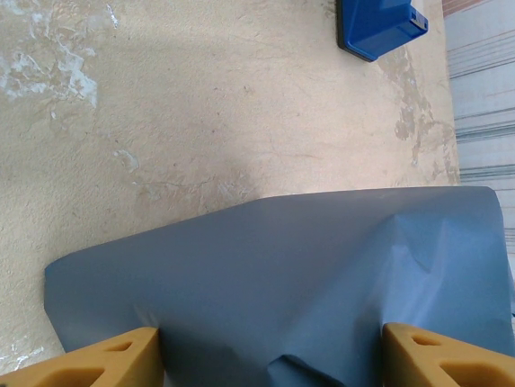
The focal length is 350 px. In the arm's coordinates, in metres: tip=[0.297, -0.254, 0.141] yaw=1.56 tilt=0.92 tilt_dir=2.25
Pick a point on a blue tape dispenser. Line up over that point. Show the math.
Blue tape dispenser: pixel (377, 22)
Spot straight below the gripper: (269, 341)
Gap right in the picture ≈ 0.215 m
Gap up in the picture ≈ 0.223 m
Picture right, in the arm's axes = (cos(yaw), sin(yaw)) = (cos(1.56), sin(1.56)) = (0.011, 1.000)
Picture up, in the arm's axes = (-sin(yaw), cos(yaw)) = (-1.000, 0.011)
Move = gap right × picture right + gap up × picture up = 0.215 × (0.011, 1.000) + 0.223 × (-1.000, 0.011) = (-0.221, 0.217) m
Goal = tip + move = (0.297, -0.254) + (-0.221, 0.217) = (0.076, -0.037) m
Length of the move = √((-0.221)² + 0.217²) = 0.310 m
Already lined up (within 0.02 m)? 0.310 ≥ 0.02, so no
